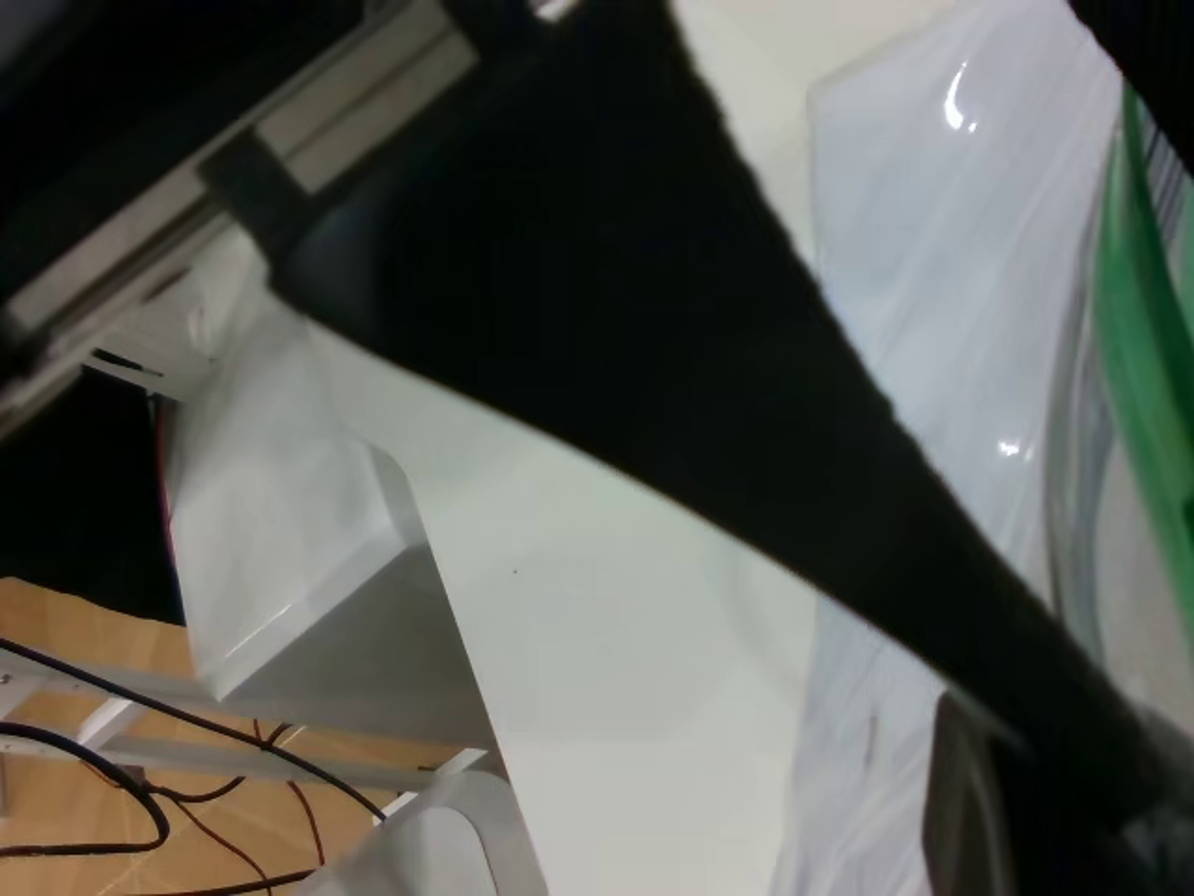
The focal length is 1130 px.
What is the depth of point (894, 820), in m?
0.312
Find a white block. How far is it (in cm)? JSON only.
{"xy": [301, 542], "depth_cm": 102.1}
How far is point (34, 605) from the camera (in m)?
2.180
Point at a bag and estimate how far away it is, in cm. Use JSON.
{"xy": [971, 280], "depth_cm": 34.2}
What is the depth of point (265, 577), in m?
1.038
